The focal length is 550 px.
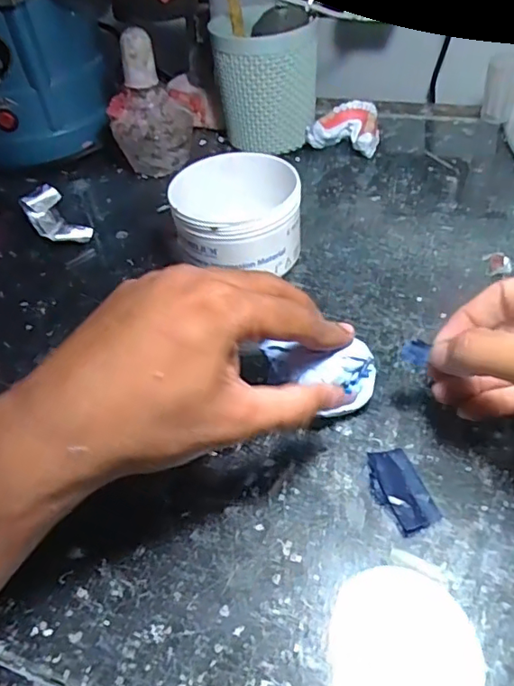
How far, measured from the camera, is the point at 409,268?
40.0 cm

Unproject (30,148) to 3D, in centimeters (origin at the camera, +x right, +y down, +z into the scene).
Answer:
(-21.9, -18.8, 53.0)

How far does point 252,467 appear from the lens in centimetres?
29.6

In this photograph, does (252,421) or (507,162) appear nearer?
(252,421)

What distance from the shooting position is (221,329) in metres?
0.217

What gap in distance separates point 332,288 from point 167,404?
0.209m

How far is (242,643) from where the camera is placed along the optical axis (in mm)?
235

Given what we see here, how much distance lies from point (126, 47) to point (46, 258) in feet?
0.609

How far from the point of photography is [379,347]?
0.347 meters

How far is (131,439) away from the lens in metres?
0.209

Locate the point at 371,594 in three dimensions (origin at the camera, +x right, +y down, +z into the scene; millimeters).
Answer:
(118, 259, 565)

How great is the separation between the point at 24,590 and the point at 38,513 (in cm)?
8.1

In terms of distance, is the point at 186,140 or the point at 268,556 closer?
the point at 268,556

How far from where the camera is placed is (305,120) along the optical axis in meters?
0.516

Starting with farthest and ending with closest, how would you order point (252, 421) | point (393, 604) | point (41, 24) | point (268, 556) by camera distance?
1. point (393, 604)
2. point (41, 24)
3. point (268, 556)
4. point (252, 421)

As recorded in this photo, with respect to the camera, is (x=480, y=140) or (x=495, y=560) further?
(x=480, y=140)

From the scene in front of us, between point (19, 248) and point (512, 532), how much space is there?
1.347 feet

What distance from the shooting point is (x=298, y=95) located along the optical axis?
0.496 meters

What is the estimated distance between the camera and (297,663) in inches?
8.97

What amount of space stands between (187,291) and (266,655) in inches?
6.15

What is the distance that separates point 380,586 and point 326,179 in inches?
16.27

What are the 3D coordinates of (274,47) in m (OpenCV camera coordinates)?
(0.015, -0.246, 0.456)

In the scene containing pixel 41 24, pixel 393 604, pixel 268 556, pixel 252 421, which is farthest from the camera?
pixel 393 604
